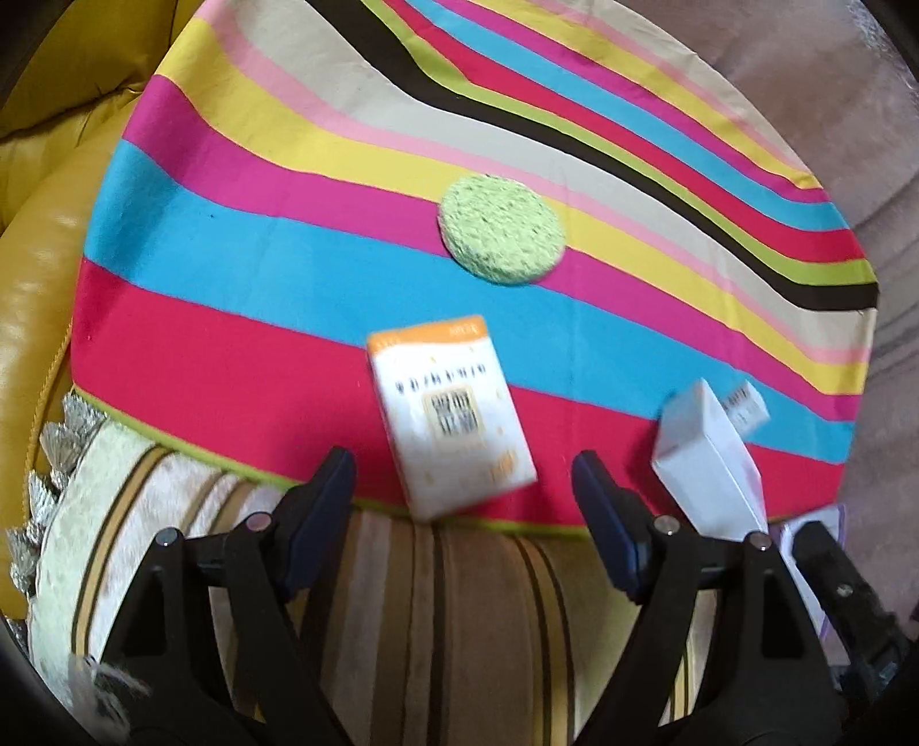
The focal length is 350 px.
Could you figure out which of the orange-and-white packet and the striped cloth seen at 263,229 is farther away?
I'd go with the striped cloth.
For my lab report, what is the width of the orange-and-white packet?
It's about 4.9 cm across.
Estimate the actual length of the orange-and-white packet.
7.1 cm.
